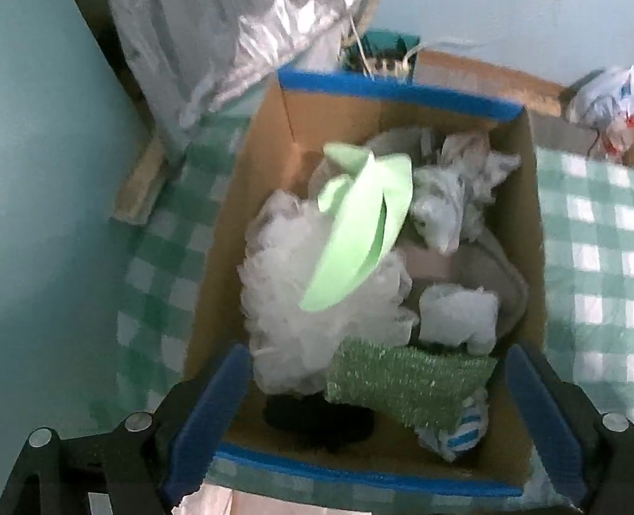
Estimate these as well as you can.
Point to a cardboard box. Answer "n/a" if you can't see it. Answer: (528, 219)
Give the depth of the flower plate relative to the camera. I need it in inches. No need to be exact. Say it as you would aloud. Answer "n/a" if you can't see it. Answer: n/a
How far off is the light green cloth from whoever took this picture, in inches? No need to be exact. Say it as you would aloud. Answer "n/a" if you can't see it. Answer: Eight inches
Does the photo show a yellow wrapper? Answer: Nope
